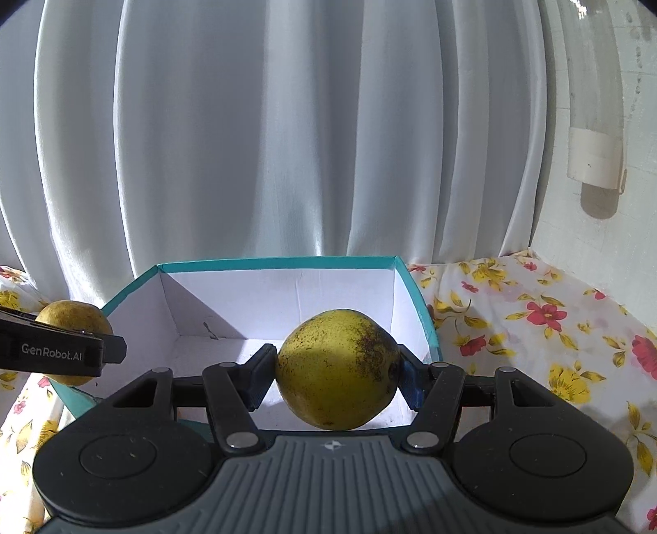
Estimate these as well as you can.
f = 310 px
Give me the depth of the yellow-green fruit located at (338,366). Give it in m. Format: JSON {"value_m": 0.106}
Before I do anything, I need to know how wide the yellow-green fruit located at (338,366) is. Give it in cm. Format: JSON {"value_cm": 4.8}
